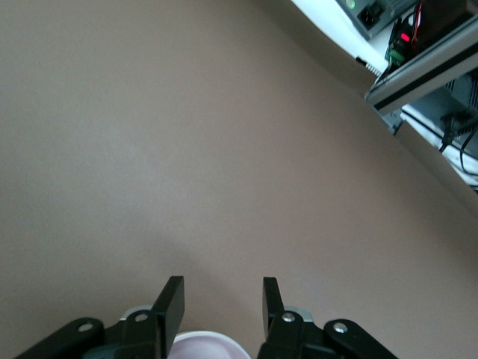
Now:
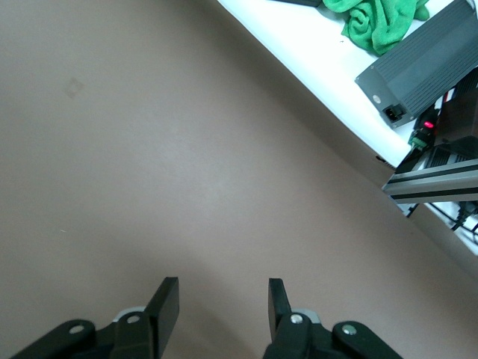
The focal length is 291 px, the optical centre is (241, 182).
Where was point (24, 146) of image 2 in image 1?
out of view
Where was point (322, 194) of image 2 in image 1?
[296, 98]
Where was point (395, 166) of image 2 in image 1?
[376, 74]
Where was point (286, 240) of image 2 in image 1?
[254, 150]
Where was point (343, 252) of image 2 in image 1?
[327, 170]
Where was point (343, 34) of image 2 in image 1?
out of view
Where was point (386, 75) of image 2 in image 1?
out of view
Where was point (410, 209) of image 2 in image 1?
[395, 127]
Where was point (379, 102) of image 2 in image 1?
[352, 6]
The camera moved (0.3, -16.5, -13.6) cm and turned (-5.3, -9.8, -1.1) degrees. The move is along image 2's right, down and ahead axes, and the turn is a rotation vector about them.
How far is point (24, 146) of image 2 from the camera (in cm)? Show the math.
In image 1: out of view, so can't triangulate
Depth by eye ≈ 43.4 cm
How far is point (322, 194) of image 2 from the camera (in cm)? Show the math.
In image 1: (296, 98)
Lens distortion: small
Without the rotation = (296, 98) rotated by (5.3, 9.8, 1.1) degrees = (355, 64)
Shift in y = 64 - 194 = -130 px
Pixels from centre = 64 - 182 = -118 px
Depth = (focal length · move down - pixels from centre · move ahead) / shift = (291 · (-16.5) - (-118) · (-13.6)) / (-130) = (-4801.5 - 1604.8) / (-130) = -6406.3 / (-130) = 49.3 cm
